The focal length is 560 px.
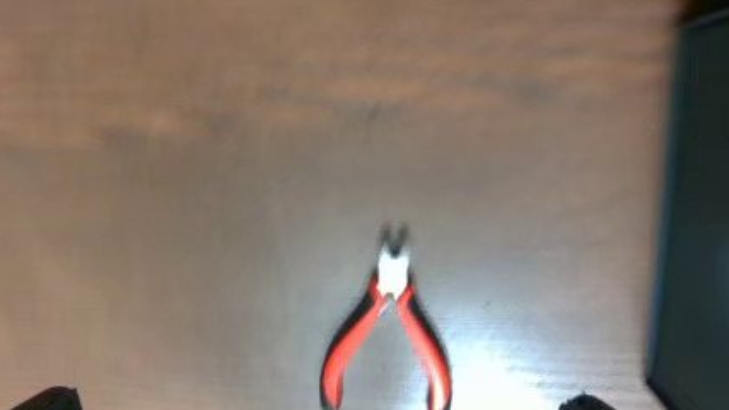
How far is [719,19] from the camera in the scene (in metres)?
0.227

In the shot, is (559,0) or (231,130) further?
(231,130)

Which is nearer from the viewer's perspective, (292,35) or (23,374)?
(292,35)

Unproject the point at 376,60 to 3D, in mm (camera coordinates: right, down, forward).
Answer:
(5, -72, 283)

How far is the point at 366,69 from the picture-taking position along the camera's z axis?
0.284m

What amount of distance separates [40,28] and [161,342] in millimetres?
190

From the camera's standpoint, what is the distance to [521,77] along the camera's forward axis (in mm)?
279

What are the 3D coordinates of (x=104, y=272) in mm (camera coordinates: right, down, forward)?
(-153, 40, 316)

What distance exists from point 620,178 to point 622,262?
0.043 m

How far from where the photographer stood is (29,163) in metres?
0.308

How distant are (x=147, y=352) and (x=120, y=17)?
0.627ft

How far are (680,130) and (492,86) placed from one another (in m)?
0.085

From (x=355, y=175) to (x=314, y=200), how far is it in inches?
1.03

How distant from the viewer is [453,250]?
296 mm

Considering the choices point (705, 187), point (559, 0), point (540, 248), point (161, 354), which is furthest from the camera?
point (161, 354)

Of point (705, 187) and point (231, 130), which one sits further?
point (231, 130)

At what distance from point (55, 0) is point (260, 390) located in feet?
0.806

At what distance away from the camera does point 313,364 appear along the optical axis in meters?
0.313

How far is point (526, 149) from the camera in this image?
0.284m

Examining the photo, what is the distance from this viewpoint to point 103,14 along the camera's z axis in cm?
29.1

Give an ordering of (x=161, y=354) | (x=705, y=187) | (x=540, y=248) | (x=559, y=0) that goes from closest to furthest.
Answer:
1. (x=705, y=187)
2. (x=559, y=0)
3. (x=540, y=248)
4. (x=161, y=354)

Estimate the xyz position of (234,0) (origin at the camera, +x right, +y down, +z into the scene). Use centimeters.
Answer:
(-6.7, -10.4, 28.4)

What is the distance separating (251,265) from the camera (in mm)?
307
